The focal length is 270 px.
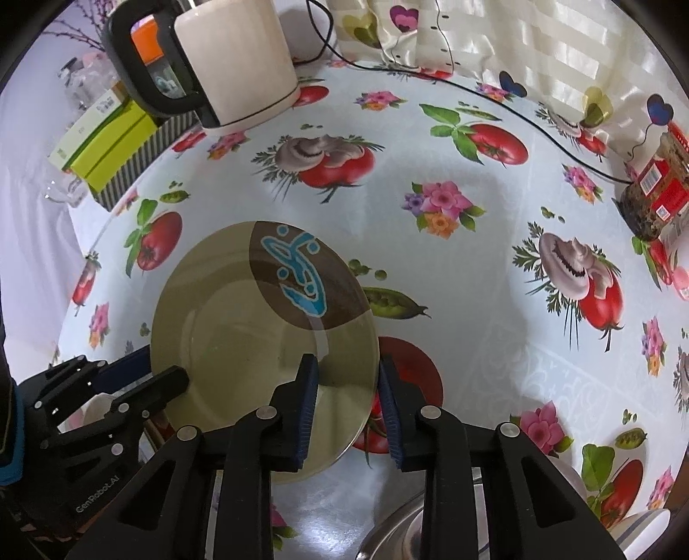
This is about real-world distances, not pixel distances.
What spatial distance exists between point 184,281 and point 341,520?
174 mm

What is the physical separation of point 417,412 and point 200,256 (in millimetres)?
144

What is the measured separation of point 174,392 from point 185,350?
2.8 centimetres

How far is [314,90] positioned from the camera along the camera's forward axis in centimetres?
27.4

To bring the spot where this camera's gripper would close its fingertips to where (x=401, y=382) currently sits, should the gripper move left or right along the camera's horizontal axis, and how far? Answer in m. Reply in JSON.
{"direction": "right", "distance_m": 0.021}

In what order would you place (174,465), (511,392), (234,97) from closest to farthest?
1. (174,465)
2. (511,392)
3. (234,97)

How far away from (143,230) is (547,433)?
1.297 feet

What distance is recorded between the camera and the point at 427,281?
15.7 centimetres

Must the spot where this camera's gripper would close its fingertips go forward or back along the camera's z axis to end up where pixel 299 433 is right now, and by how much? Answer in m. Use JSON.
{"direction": "back", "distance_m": 0.058}

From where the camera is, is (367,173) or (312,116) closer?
(367,173)

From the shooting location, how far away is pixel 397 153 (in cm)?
20.3

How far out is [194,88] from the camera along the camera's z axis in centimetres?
19.1

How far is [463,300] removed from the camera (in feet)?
0.49

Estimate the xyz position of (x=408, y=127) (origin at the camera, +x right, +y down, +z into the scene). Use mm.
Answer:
(63, -161, 217)

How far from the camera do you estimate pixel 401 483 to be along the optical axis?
0.12 metres

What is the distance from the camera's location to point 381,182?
0.19m

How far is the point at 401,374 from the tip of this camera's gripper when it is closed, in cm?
3.4

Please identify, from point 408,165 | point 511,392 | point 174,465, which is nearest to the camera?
point 174,465

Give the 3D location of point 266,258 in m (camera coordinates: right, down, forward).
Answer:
(-0.042, -0.019, 0.138)

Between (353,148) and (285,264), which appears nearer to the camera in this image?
(285,264)

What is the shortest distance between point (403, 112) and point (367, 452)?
301mm

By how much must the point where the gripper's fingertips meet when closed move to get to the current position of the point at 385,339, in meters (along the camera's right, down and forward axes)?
(0.023, -0.010, 0.019)

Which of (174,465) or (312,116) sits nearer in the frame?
(174,465)

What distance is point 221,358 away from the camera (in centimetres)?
13.9

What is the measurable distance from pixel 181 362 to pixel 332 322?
10.4 centimetres

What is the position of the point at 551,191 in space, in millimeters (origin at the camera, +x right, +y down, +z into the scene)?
(185, -91, 170)

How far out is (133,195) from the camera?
0.836ft
